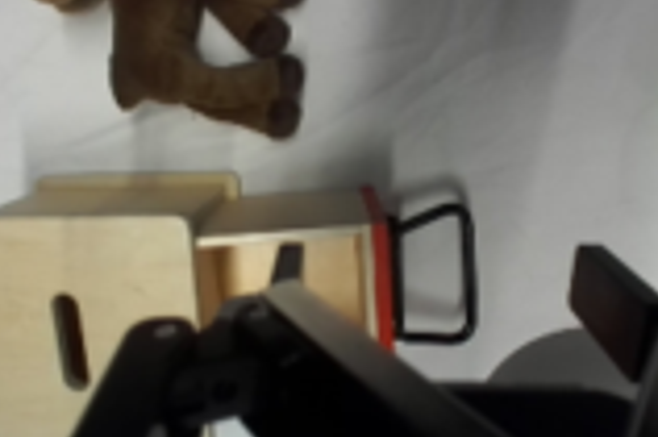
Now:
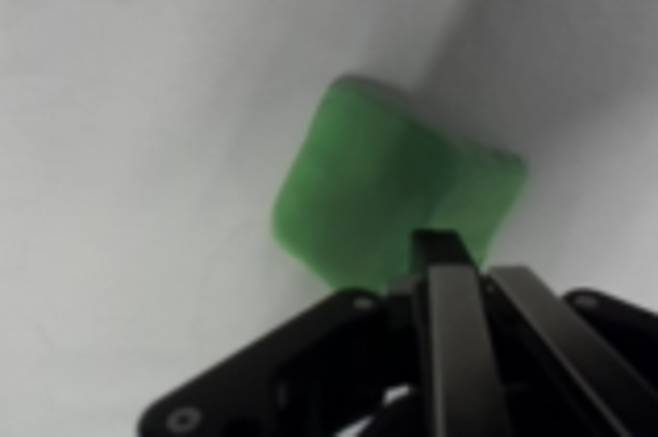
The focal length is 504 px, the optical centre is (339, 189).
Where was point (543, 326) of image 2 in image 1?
on the gripper
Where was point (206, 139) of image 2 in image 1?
[603, 60]
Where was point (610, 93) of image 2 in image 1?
out of view
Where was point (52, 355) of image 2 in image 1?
[524, 243]
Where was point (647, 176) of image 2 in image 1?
out of view
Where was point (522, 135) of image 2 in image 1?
out of view
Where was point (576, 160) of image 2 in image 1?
out of view
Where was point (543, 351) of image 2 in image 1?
on the gripper
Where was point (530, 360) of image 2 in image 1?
on the gripper
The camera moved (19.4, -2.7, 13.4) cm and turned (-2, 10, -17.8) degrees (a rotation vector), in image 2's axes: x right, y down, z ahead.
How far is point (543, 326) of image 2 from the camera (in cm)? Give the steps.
In image 1: it moves with the camera, so can't triangulate
Estimated depth ~ 9.4 cm
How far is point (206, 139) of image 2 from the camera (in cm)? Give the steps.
In image 1: (603, 60)
Lens distortion: small
Corrected for the turn = (603, 60) rotated by (2, -10, 17.8) degrees = (528, 120)
Parallax in x = 528 - 206 = 322 px
Pixels from centre = 528 - 339 = 189 px
Depth = (focal length * move right - pixels from centre * move ahead) / parallax = (504 * 19.4 - 189 * 13.4) / 322 = (9777.6 - 2532.6) / 322 = 7245 / 322 = 22.5 cm
